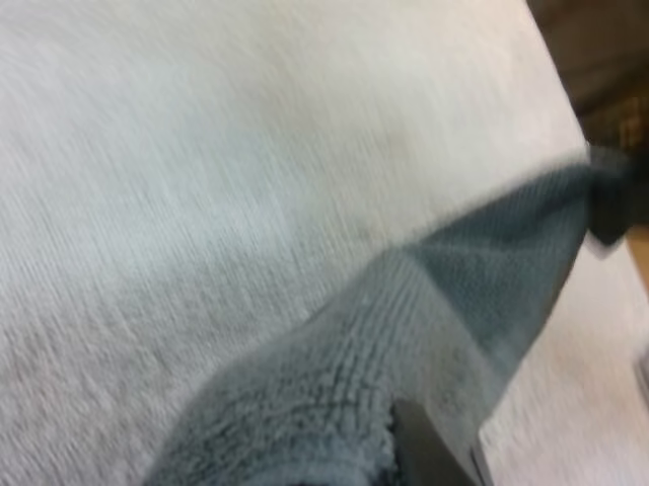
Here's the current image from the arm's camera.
(1) Which is closer: point (446, 216), point (146, 442)? Answer in a sentence.
Solution: The closer one is point (146, 442).
(2) Who's closer to the camera, point (69, 151) or point (417, 189)? Tell me briefly.
Solution: Point (69, 151), I think.
(3) distance from camera to point (314, 224)? Tell me briefly.
Solution: 326 mm from the camera.
(4) i need the depth for point (444, 211)
Tell me briefly.
Solution: Roughly 404 mm from the viewpoint.
(5) how about point (319, 159), is it farther than 550 mm from the camera
(yes/no)
Solution: no
(6) How long would a straight line from point (314, 224) to point (446, 216) be? Tell me briefly.
Solution: Approximately 114 mm.
